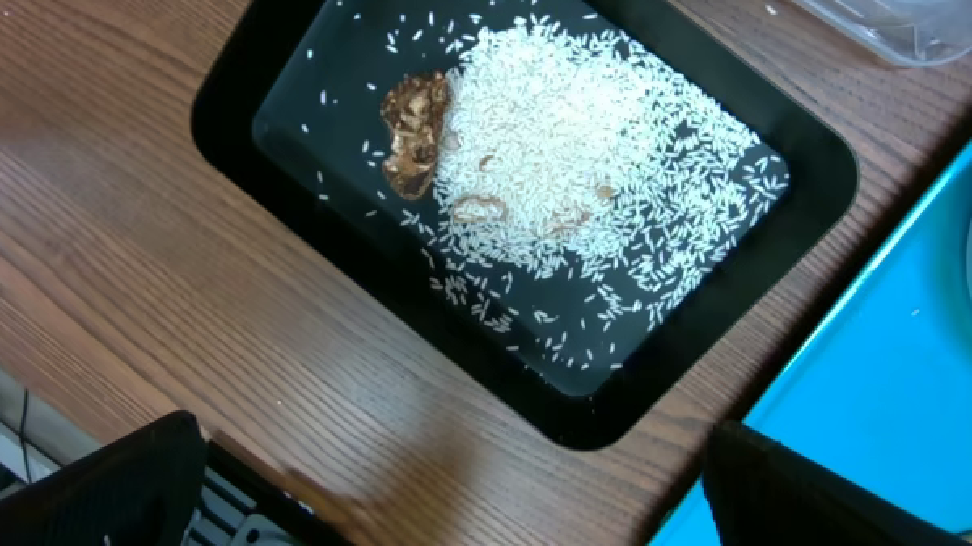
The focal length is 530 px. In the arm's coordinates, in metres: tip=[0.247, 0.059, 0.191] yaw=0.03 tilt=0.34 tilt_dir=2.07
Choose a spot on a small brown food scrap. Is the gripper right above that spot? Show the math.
Small brown food scrap: pixel (416, 100)
Where the gripper would land: (512, 266)
Offset right in the image ≈ -0.047 m
Offset up in the image ≈ 0.083 m
Image right, in the arm's axes = (cos(yaw), sin(yaw)) = (cos(0.03), sin(0.03)) = (1.000, 0.030)
Image up, in the arm's axes = (-sin(yaw), cos(yaw)) = (-0.030, 1.000)
Move = offset right × image right + offset up × image up = -0.047 × (1.000, 0.030) + 0.083 × (-0.030, 1.000) = (-0.049, 0.082) m
Goal = tip + move = (0.247, 0.059) + (-0.049, 0.082) = (0.198, 0.141) m
Length of the move = √((-0.049)² + 0.082²) = 0.096 m
Lined up (within 0.02 m)? 0.096 ≥ 0.02, so no
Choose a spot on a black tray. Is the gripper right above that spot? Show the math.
Black tray: pixel (581, 406)
Where the gripper would land: (512, 266)
Offset right in the image ≈ 0.040 m
Offset up in the image ≈ -0.076 m
Image right, in the arm's axes = (cos(yaw), sin(yaw)) = (cos(0.03), sin(0.03)) = (1.000, 0.030)
Image up, in the arm's axes = (-sin(yaw), cos(yaw)) = (-0.030, 1.000)
Move = offset right × image right + offset up × image up = 0.040 × (1.000, 0.030) + (-0.076) × (-0.030, 1.000) = (0.042, -0.075) m
Goal = tip + move = (0.247, 0.059) + (0.042, -0.075) = (0.289, -0.016) m
Length of the move = √(0.042² + (-0.075)²) = 0.086 m
Lined up (within 0.02 m)? 0.086 ≥ 0.02, so no
